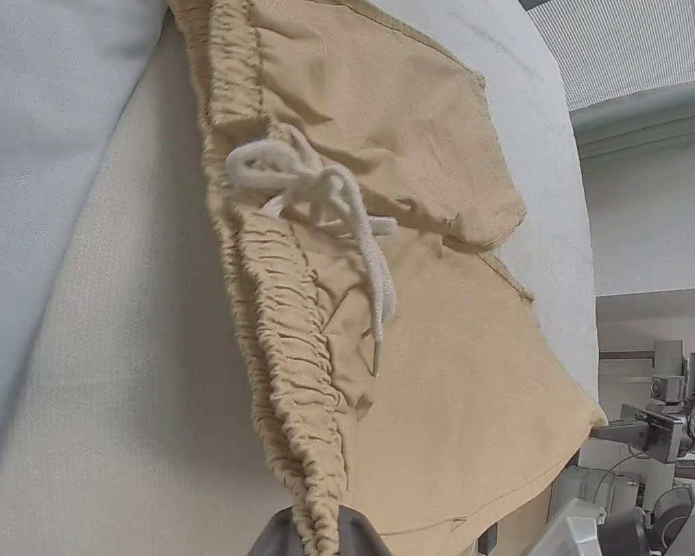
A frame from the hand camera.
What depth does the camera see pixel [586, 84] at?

1380 mm

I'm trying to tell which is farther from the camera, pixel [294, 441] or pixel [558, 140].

pixel [558, 140]

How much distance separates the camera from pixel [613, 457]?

1917 mm

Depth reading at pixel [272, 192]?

139 mm

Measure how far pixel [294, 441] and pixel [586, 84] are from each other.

1947 mm

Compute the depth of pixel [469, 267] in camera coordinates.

379 mm

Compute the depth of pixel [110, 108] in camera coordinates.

152 mm

